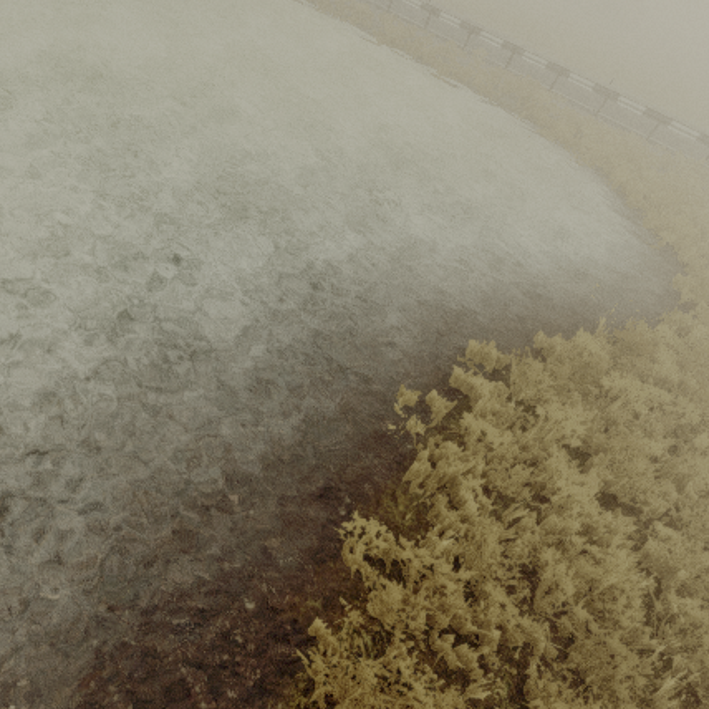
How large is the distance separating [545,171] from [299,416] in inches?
486

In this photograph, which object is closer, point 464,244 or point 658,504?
point 658,504

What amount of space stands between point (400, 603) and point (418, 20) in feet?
81.7

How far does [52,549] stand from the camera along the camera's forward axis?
4.20 m

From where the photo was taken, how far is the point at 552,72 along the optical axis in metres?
20.6

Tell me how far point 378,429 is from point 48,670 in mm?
3711

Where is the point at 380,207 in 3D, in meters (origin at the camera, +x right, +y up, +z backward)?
(0.47, 2.90, -10.28)

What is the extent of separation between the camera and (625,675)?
4710 millimetres

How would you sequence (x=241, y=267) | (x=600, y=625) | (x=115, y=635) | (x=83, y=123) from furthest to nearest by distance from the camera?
(x=83, y=123)
(x=241, y=267)
(x=600, y=625)
(x=115, y=635)

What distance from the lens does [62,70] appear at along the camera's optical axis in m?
10.5

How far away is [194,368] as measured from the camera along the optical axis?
19.5ft

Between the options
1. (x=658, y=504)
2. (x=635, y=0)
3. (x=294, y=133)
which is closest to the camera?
(x=658, y=504)

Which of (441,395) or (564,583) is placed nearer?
(564,583)

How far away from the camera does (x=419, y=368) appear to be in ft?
23.6

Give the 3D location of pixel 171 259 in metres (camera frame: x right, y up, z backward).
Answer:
(-2.59, 1.35, -7.20)

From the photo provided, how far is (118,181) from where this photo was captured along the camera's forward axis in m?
8.18

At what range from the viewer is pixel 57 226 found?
274 inches

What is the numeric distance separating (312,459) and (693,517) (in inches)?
173

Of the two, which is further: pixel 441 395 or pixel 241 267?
pixel 241 267

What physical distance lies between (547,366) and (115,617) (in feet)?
19.7

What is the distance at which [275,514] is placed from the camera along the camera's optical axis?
504cm

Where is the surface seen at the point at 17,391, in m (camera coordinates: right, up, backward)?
(-3.35, -0.36, -5.05)

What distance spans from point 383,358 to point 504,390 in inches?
64.0
